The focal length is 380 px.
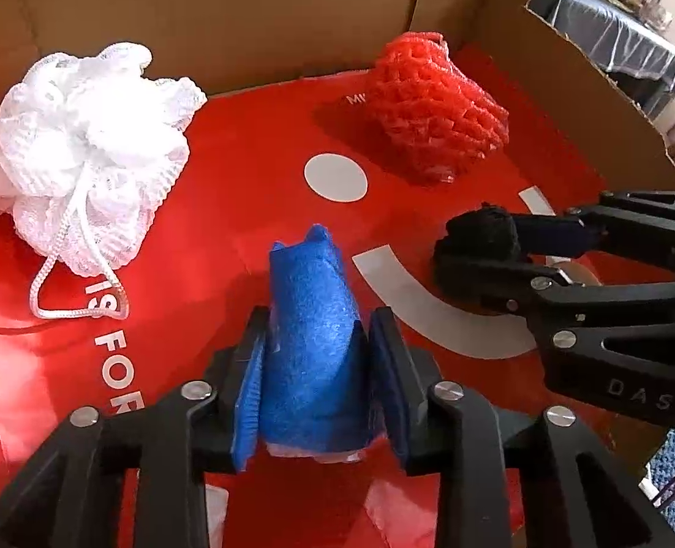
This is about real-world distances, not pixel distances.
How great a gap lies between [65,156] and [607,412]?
25.4 cm

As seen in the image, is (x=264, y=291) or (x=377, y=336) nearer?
(x=377, y=336)

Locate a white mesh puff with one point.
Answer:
(84, 157)

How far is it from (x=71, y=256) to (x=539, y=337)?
153mm

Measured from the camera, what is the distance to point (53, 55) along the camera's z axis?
94 millimetres

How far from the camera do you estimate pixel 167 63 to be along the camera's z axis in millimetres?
153

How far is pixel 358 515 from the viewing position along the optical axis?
0.112 meters

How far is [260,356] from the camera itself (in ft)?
0.320

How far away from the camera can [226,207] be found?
6.14 inches

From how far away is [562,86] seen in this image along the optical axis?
0.609 feet

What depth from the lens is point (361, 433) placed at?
0.092 metres

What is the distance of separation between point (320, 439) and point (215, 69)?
0.180 metres

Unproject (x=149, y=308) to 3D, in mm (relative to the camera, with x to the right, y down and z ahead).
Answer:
(-70, 15, 130)

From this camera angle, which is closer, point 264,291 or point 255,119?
point 264,291

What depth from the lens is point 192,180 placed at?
15.8cm

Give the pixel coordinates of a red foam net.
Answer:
[437,117]

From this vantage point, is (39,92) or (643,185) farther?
(643,185)

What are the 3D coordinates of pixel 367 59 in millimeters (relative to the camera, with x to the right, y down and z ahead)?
(21, -135, 211)

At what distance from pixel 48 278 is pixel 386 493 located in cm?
15.3

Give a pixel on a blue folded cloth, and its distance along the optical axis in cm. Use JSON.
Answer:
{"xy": [314, 340], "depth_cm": 10.0}
